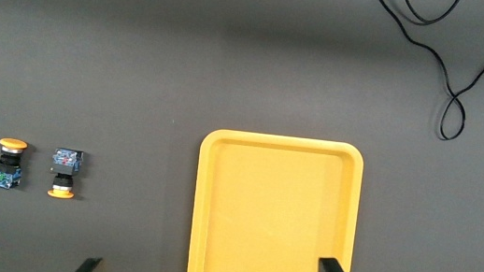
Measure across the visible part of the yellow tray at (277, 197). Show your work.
Real size ≈ 26.7 cm
Opposite edges: (191, 228), (352, 245)
Apparent size = √((352 - 191)² + (245 - 228)²) = 162 px
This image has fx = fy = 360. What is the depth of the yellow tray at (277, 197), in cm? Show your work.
Depth = focal length × real size / apparent size = 360 × 26.7 / 162 = 59.3 cm
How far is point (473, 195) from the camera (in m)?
0.623
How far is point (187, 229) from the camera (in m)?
0.613
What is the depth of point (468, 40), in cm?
61.3
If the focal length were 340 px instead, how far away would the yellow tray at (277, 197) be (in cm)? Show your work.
Depth = focal length × real size / apparent size = 340 × 26.7 / 162 = 56.0 cm
